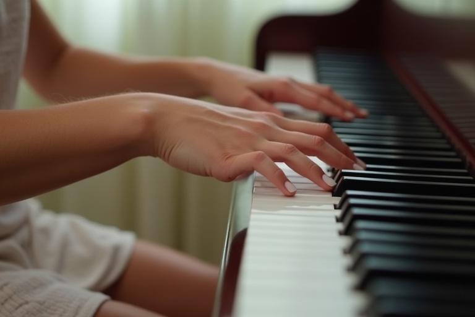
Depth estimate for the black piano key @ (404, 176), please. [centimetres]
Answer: 71.3
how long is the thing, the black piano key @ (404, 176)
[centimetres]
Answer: 9.3
